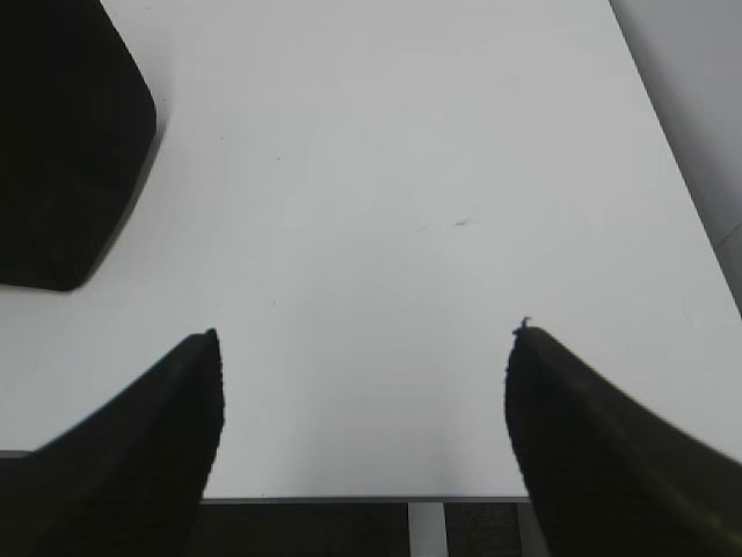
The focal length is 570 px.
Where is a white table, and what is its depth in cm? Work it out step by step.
Pixel: (394, 174)
Endpoints: (114, 248), (711, 248)
Size in the image = 711 - 114 = 597 px
Physical size ≈ 39.4 cm
Depth = focal length × physical size / size in the image = 570 × 39.4 / 597 = 37.6 cm
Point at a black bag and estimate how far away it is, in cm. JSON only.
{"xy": [58, 139], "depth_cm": 30.4}
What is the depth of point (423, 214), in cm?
39.0
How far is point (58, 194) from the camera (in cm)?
30.6
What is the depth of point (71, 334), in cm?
33.1
